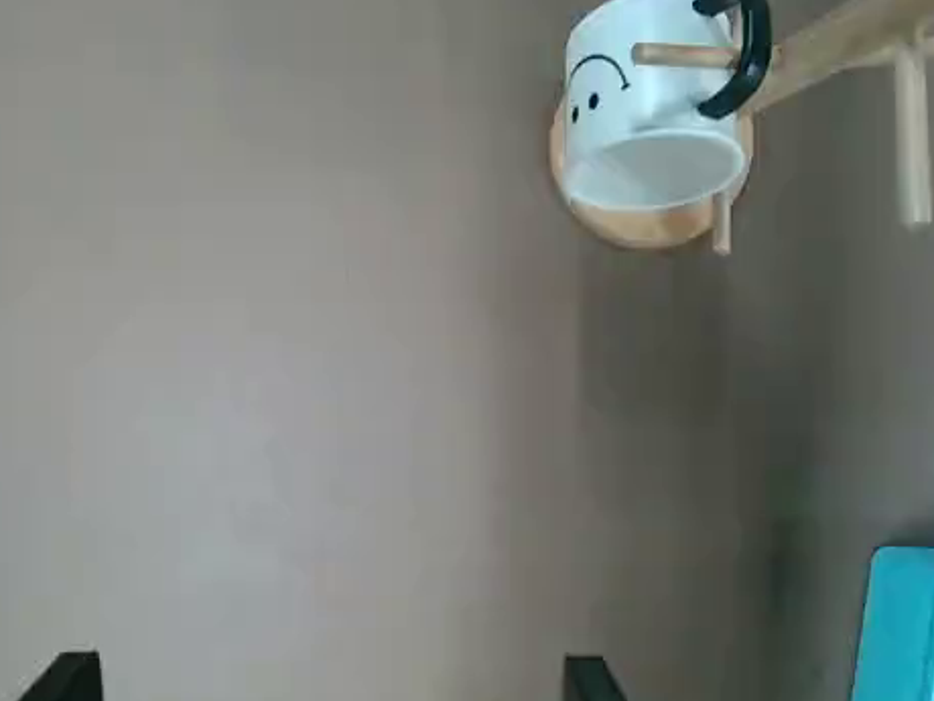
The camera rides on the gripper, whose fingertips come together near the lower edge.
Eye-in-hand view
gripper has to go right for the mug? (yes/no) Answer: yes
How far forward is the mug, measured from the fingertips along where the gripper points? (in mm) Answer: 275 millimeters
